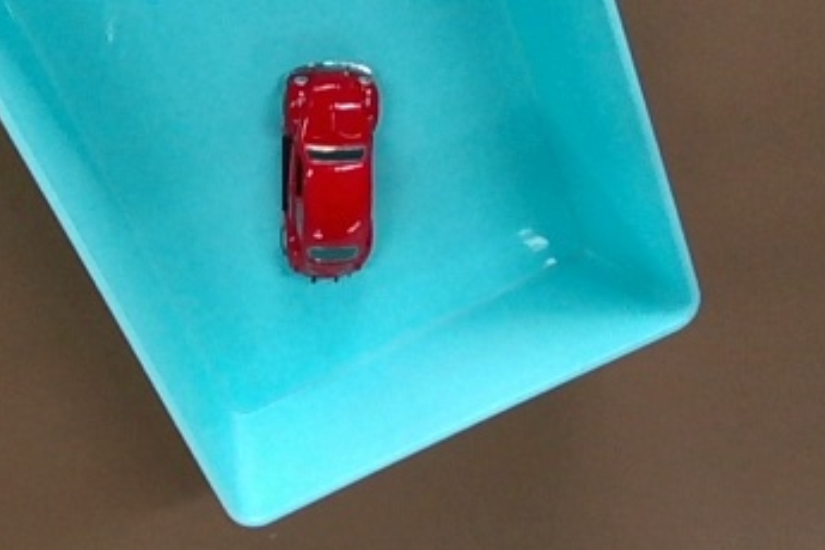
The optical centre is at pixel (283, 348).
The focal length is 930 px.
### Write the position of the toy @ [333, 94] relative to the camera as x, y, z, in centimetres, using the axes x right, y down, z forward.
(2.3, -11.7, 42.7)

